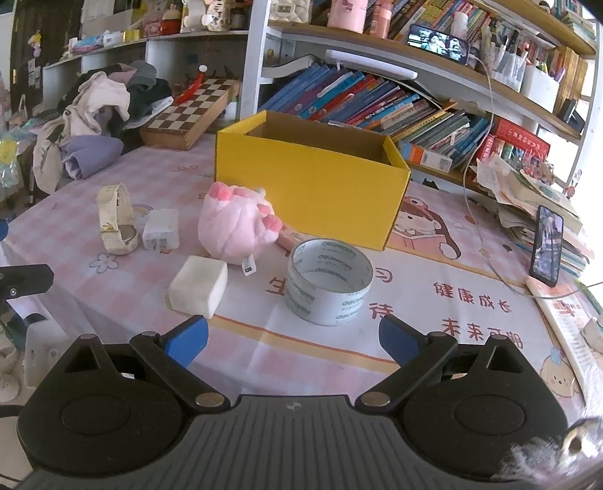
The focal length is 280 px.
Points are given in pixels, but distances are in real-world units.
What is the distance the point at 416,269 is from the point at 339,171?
16.4 cm

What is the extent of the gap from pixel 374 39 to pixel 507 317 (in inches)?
24.75

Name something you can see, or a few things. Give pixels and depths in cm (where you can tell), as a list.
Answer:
- white block [197,285]: 23.5 cm
- pink plush pig [235,222]: 26.5 cm
- white plug adapter [161,229]: 29.8 cm
- tape roll [328,280]
- open yellow box [308,177]: 32.5 cm
- cream watch [114,218]: 24.9 cm

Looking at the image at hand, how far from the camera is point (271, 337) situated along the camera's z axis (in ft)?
0.778

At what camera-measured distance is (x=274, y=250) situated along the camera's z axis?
335mm

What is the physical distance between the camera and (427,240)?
415 millimetres

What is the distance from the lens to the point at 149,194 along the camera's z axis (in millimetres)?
408

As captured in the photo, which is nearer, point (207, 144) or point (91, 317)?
point (91, 317)

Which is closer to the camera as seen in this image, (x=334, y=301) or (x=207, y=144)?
(x=334, y=301)

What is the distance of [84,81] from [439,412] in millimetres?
904

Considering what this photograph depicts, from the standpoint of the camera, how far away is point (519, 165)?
22.62 inches

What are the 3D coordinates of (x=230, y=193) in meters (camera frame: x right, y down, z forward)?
(-0.061, -0.057, 0.271)

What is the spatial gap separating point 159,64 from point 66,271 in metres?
0.846

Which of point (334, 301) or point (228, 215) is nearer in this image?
point (334, 301)

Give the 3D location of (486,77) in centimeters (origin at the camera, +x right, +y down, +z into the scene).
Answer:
(46.3, -40.9, 45.1)

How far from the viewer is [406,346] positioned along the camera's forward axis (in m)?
0.096

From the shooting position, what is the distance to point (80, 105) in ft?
1.540

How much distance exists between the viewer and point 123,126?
0.529 m
